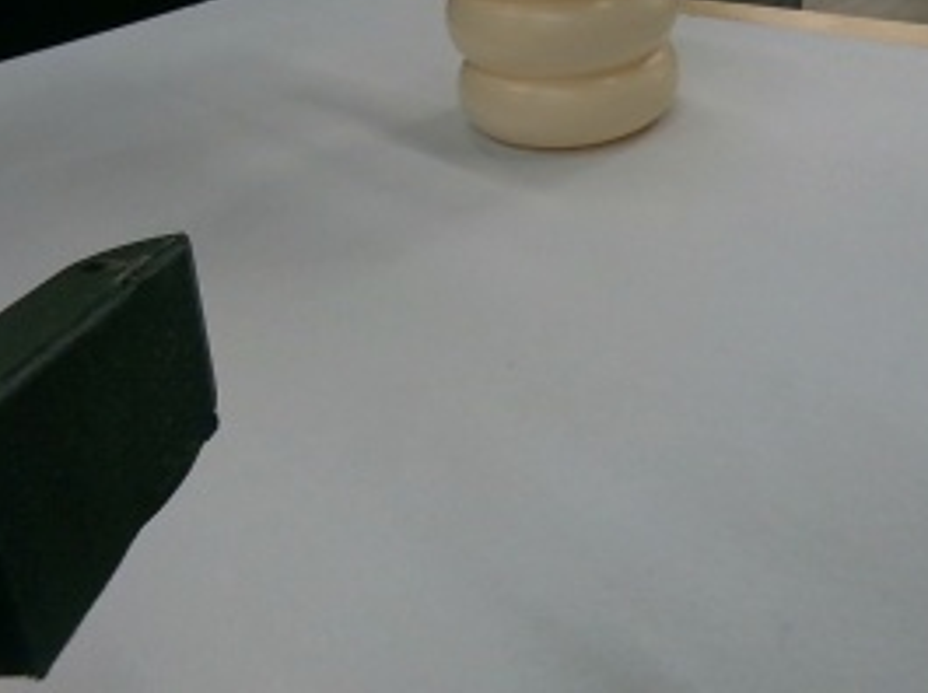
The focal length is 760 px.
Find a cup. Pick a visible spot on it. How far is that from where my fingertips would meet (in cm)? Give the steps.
Where the fingertips would meet: at (591, 317), depth: about 11.2 cm
Cup: at (562, 12), depth: about 29.8 cm
Ahead = object depth - fingertip depth = 29.8 - 11.2 = 18.6 cm
Right of the fingertips: about 0.3 cm
Down from the fingertips: about -10.9 cm
Straight-line distance = sqrt(ahead^2 + right^2 + down^2) = sqrt(18.6^2 + 0.3^2 + (-10.9)^2) = 21.6 cm
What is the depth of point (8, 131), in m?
0.43
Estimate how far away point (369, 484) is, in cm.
19.0
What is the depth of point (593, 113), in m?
0.32
